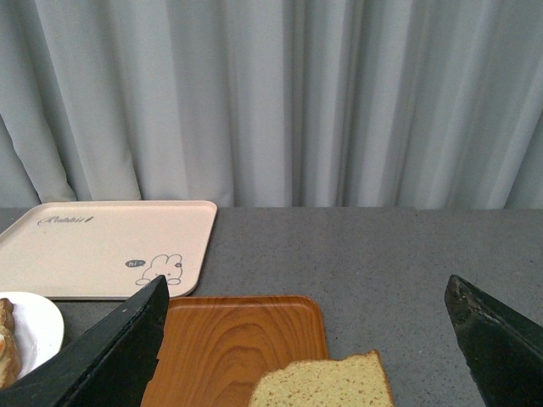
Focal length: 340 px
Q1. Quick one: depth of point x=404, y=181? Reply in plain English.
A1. Close to 28.2 inches.

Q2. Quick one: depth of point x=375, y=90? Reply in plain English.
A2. Close to 23.9 inches.

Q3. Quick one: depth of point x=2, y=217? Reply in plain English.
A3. Close to 26.6 inches.

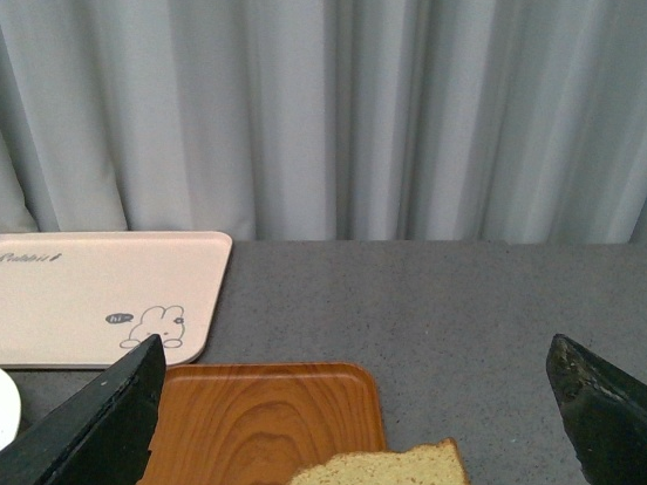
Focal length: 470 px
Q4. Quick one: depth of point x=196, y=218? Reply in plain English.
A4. Close to 26.6 inches.

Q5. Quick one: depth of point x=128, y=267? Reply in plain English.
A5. Close to 25.0 inches.

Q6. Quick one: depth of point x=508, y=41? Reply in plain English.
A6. Close to 23.6 inches.

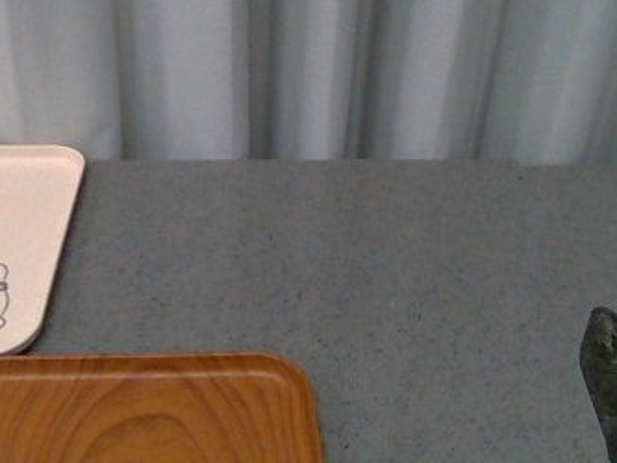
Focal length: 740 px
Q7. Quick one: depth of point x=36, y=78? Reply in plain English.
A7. Close to 24.4 inches.

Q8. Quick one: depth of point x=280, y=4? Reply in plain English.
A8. Close to 25.4 inches.

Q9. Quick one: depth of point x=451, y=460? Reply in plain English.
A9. Close to 17.5 inches.

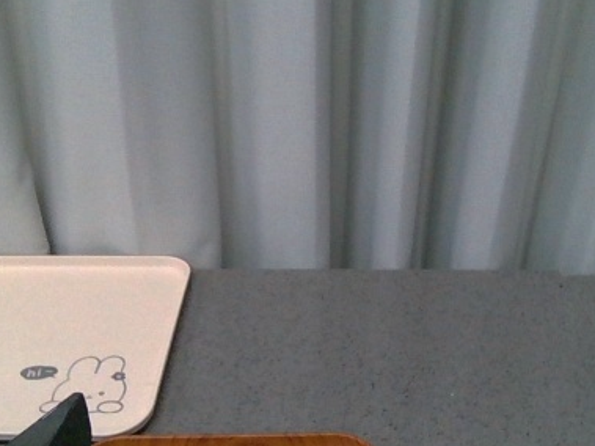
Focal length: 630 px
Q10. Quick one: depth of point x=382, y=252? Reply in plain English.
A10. Close to 27.7 inches.

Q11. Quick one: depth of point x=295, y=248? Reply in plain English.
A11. Close to 27.4 inches.

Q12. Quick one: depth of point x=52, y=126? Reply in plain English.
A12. Close to 24.8 inches.

